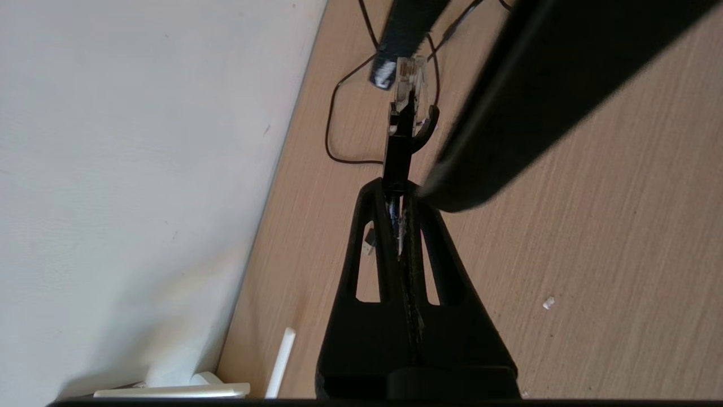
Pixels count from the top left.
estimated depth of point (630,198): 0.292 m.
point (478,267) depth (from camera): 0.348 m.
depth to point (252,113): 0.478 m.
distance camera to point (212,190): 0.461 m.
point (104,101) depth from viewpoint: 0.354 m.
